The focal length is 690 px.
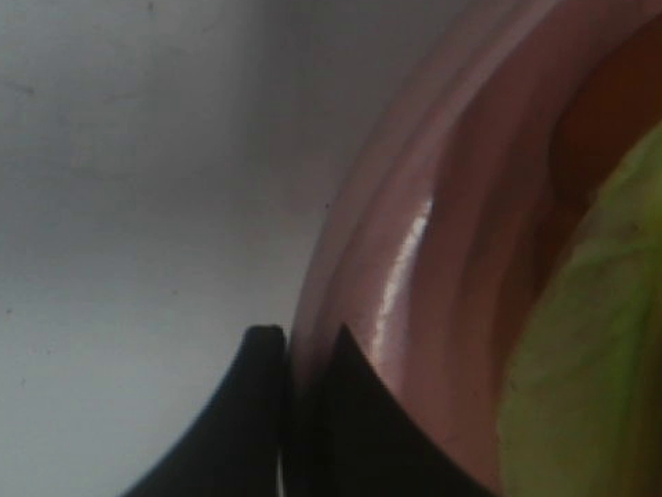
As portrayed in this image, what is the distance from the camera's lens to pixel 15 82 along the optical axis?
0.450ft

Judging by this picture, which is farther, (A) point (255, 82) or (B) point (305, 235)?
(B) point (305, 235)

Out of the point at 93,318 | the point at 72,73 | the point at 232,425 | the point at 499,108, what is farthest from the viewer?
the point at 93,318

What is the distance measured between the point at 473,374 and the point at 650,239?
0.129ft

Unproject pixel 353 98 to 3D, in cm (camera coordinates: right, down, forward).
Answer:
(0.5, -3.6, 16.3)

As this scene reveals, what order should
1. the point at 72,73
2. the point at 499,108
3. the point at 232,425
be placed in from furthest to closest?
the point at 72,73 > the point at 499,108 > the point at 232,425

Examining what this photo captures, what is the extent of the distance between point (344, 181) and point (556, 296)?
0.062 meters

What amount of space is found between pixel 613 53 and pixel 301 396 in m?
0.076

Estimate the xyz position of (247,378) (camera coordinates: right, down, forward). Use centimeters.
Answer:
(-1.2, 1.8, 9.6)

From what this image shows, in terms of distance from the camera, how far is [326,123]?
0.538 ft

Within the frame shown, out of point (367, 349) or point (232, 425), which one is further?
point (367, 349)

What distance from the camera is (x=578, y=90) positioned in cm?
11.8

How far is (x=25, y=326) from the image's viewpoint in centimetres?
16.2

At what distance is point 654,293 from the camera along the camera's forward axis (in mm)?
121

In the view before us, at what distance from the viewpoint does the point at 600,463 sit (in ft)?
0.427

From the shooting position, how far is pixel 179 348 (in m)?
0.178

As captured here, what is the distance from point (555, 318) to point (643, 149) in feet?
0.104

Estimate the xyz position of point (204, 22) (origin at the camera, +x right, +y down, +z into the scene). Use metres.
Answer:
(-0.027, -0.049, 0.144)

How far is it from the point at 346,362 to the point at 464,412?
0.044 m

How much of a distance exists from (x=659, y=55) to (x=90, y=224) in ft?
0.391

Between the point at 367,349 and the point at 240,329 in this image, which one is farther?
the point at 240,329

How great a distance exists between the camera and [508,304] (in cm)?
13.0

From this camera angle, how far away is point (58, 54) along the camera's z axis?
0.138m
